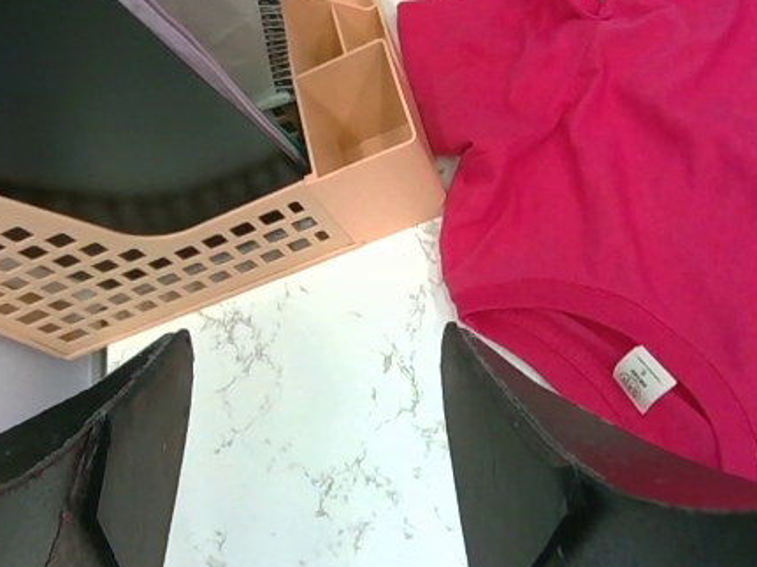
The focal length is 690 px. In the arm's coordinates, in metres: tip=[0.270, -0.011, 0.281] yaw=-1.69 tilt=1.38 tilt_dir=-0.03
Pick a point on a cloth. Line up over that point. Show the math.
Cloth: pixel (661, 193)
Spot straight below the gripper: (523, 506)
Error right in the picture ≈ 0.104 m
Error up in the picture ≈ 0.169 m
Picture right, in the arm's axes = (cos(yaw), sin(yaw)) = (cos(-1.69), sin(-1.69)) = (-0.119, -0.993)
Picture up, in the arm's axes = (-sin(yaw), cos(yaw)) = (0.993, -0.119)
Move = error right × picture right + error up × picture up = 0.104 × (-0.119, -0.993) + 0.169 × (0.993, -0.119) = (0.155, -0.123) m
New position = tip + move = (0.270, -0.011) + (0.155, -0.123) = (0.425, -0.134) m
Length of the move = √(0.155² + (-0.123)²) = 0.198 m
Already lined up (within 0.02 m)? 0.198 ≥ 0.02, so no
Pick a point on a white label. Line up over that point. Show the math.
White label: pixel (647, 380)
Spot straight below the gripper: (523, 506)
Error right in the picture ≈ 0.073 m
Error up in the picture ≈ 0.055 m
Picture right, in the arm's axes = (cos(yaw), sin(yaw)) = (cos(-1.69), sin(-1.69)) = (-0.119, -0.993)
Picture up, in the arm's axes = (-sin(yaw), cos(yaw)) = (0.993, -0.119)
Move = error right × picture right + error up × picture up = 0.073 × (-0.119, -0.993) + 0.055 × (0.993, -0.119) = (0.046, -0.079) m
New position = tip + move = (0.270, -0.011) + (0.046, -0.079) = (0.316, -0.090) m
Length of the move = √(0.046² + (-0.079)²) = 0.091 m
Already lined up (within 0.02 m)? 0.091 ≥ 0.02, so no
